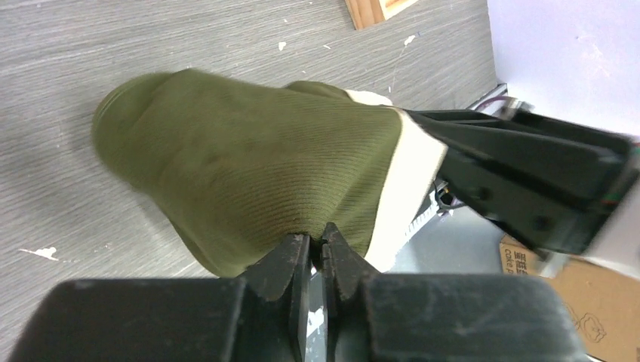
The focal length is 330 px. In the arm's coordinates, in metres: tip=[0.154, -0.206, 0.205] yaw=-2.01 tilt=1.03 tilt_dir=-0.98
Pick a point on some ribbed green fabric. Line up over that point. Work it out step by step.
Ribbed green fabric: at (256, 160)
Where the gripper would land: (181, 195)
Gap right in the picture ≈ -0.023 m, after correcting for the viewing angle (in raw pixels, the point is right of the landing spot)
Gap up in the picture ≈ 0.029 m
Picture right, in the arm's axes = (cos(yaw), sin(yaw)) = (cos(-2.01), sin(-2.01)) = (-0.425, -0.905)
Picture up, in the arm's axes = (-sin(yaw), cos(yaw)) = (0.905, -0.425)
Move = gap right × picture right + gap up × picture up = -0.023 × (-0.425, -0.905) + 0.029 × (0.905, -0.425) = (0.036, 0.008) m
Target = tip + move = (0.154, -0.206) + (0.036, 0.008) = (0.190, -0.198) m
Length of the move = √(0.036² + 0.008²) = 0.037 m
Already lined up (within 0.02 m)? 0.037 ≥ 0.02, so no
